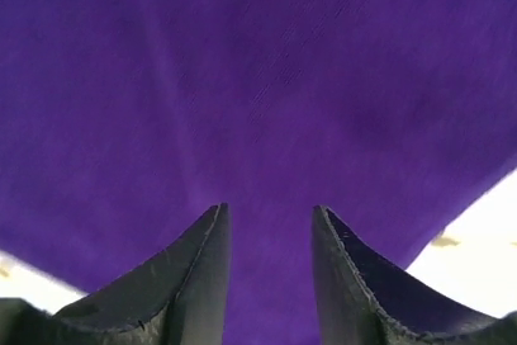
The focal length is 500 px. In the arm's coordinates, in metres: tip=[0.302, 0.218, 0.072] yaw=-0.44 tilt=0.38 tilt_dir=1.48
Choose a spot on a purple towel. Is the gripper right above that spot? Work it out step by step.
Purple towel: at (118, 38)
Spot straight below the gripper: (291, 126)
Offset right in the image ≈ -0.069 m
Offset up in the image ≈ 0.033 m
Image right, in the arm's axes = (cos(yaw), sin(yaw)) = (cos(-0.44), sin(-0.44)) = (0.905, -0.426)
Image up, in the arm's axes = (-sin(yaw), cos(yaw)) = (0.426, 0.905)
Move = offset right · image right + offset up · image up = -0.069 · (0.905, -0.426) + 0.033 · (0.426, 0.905) = (-0.048, 0.059) m
Target = tip + move = (0.302, 0.218) + (-0.048, 0.059) = (0.254, 0.277) m
Length of the move = √((-0.048)² + 0.059²) = 0.076 m
Lined up (within 0.02 m)? 0.076 ≥ 0.02, so no
